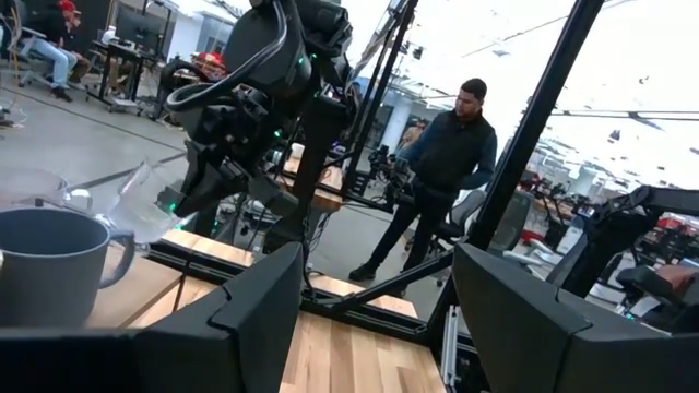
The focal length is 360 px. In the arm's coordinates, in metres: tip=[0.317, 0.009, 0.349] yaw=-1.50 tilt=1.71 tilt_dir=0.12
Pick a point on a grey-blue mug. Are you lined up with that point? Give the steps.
Grey-blue mug: pixel (55, 240)
Where the gripper would land if lowered vertically: below the image
Gap right in the image ~ -0.244 m
Gap up in the image ~ 0.197 m
Image right, in the arm's axes = (cos(yaw), sin(yaw)) = (cos(-1.50), sin(-1.50)) = (0.071, -0.997)
Image up, in the arm's axes = (-sin(yaw), cos(yaw)) = (0.997, 0.071)
Move = gap right * image right + gap up * image up = -0.244 * (0.071, -0.997) + 0.197 * (0.997, 0.071) = (0.179, 0.257) m
Goal = tip + move = (0.317, 0.009) + (0.179, 0.257) = (0.496, 0.266) m
Length of the move = sqrt(0.179**2 + 0.257**2) = 0.313 m
Lined up (within 0.02 m)? 0.313 >= 0.02, so no
